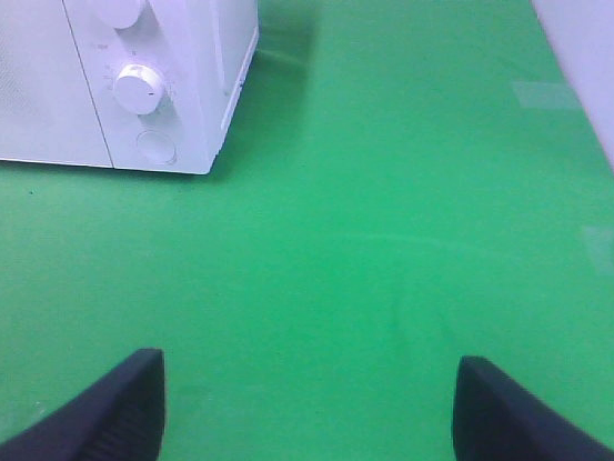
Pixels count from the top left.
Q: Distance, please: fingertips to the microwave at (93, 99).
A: 42.9cm
